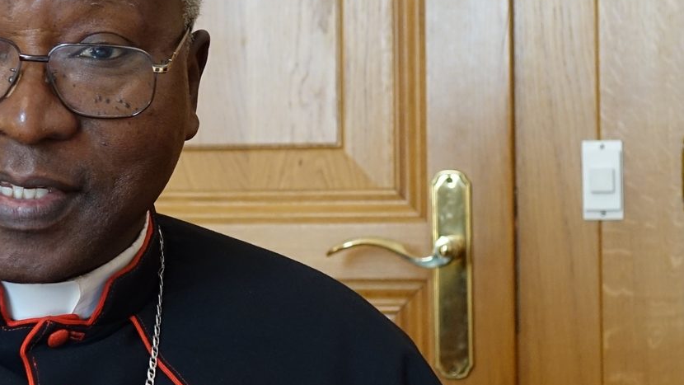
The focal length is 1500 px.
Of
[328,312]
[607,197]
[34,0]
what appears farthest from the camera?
[607,197]

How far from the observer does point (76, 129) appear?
146 cm

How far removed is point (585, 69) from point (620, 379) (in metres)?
0.55

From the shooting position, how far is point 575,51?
2.72 metres

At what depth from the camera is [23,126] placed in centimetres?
142

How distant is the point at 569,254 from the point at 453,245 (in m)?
0.21

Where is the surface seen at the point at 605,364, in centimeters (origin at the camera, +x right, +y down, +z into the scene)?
(46, 30, 272)

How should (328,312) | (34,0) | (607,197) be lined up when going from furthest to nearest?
1. (607,197)
2. (328,312)
3. (34,0)

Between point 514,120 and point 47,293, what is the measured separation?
1302 mm

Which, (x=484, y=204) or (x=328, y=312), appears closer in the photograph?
(x=328, y=312)

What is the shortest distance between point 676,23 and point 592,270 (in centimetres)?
46

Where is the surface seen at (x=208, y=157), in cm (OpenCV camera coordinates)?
(-25, -7, 274)

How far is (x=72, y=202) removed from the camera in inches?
58.0

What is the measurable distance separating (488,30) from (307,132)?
0.37m

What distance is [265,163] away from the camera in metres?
2.75

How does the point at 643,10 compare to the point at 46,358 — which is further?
the point at 643,10

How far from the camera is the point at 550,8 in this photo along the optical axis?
2.72m

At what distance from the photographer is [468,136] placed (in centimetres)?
273

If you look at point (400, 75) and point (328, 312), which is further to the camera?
point (400, 75)

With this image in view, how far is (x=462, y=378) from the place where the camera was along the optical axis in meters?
2.71

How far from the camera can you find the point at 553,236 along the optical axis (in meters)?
2.72

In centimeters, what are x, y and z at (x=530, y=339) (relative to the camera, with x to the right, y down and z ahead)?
(33, 26, 272)

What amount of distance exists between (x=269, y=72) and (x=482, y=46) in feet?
1.26
